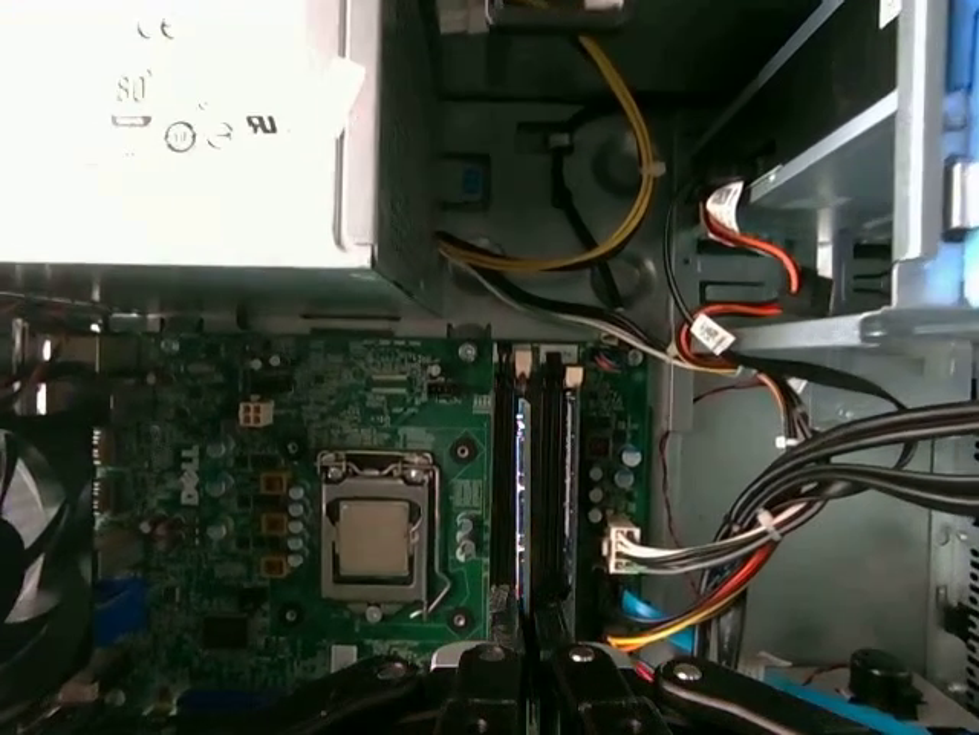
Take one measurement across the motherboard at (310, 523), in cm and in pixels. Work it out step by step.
Actual size ~ 17.1 cm
Opposite edges: (103, 523), (488, 523)
Apparent size = 488 - 103 = 385 px
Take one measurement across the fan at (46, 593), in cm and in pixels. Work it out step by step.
Actual size ~ 9.2 cm
Opposite edges: (46, 417), (46, 694)
Apparent size = 694 - 417 = 277 px
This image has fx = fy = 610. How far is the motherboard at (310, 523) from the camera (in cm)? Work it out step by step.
Distance from the camera = focal length * actual size / apparent size = 610 * 17.1 / 385 = 27.1 cm
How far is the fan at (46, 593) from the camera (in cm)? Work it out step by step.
Distance from the camera = focal length * actual size / apparent size = 610 * 9.2 / 277 = 20.3 cm
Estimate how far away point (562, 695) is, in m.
0.098
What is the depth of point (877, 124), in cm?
13.8
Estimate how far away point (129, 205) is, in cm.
12.6
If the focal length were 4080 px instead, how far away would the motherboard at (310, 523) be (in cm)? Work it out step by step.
Distance from the camera = focal length * actual size / apparent size = 4080 * 17.1 / 385 = 181.2 cm
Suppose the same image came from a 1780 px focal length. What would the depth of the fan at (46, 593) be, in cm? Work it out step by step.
Distance from the camera = focal length * actual size / apparent size = 1780 * 9.2 / 277 = 59.1 cm
